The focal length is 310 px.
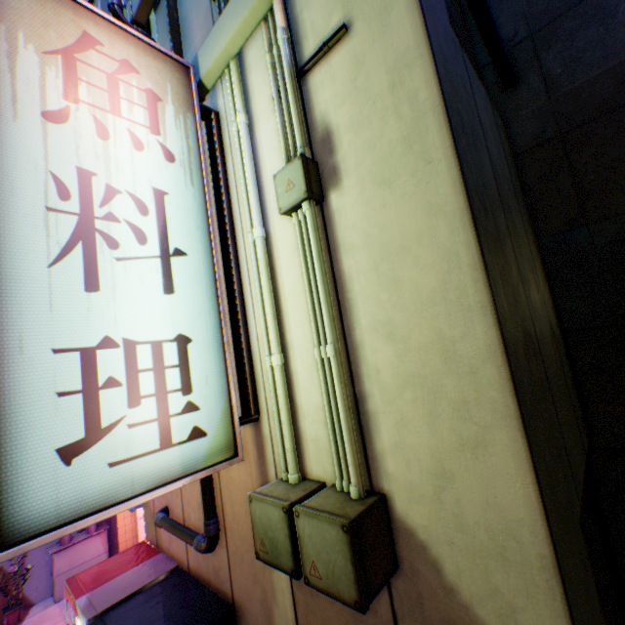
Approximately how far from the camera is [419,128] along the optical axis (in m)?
1.70

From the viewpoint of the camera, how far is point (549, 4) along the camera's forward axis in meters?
3.34

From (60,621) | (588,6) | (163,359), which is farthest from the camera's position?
(60,621)

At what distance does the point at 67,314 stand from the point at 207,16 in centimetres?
337

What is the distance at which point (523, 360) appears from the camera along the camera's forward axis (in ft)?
5.63

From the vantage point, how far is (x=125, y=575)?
361 cm

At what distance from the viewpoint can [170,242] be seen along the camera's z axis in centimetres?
231

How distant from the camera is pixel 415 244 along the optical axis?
172cm

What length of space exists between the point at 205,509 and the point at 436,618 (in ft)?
6.82

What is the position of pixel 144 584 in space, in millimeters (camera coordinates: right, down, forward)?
(-1832, 2958, 3398)

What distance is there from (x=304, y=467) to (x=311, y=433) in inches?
11.1

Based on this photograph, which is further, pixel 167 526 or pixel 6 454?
pixel 167 526

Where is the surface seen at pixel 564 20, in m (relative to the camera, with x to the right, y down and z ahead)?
(2.63, -3.04, 3.26)

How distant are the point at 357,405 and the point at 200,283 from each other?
148cm

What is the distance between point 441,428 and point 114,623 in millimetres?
3627

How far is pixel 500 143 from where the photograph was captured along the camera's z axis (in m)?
3.05

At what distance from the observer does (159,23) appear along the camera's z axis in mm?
3473

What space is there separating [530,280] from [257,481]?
285cm

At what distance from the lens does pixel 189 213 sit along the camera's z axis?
2.48m

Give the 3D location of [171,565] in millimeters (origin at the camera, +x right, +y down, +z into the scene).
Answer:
(-1650, 2963, 3654)

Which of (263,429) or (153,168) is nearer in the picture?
(153,168)

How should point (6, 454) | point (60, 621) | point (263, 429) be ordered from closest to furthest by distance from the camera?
1. point (6, 454)
2. point (263, 429)
3. point (60, 621)
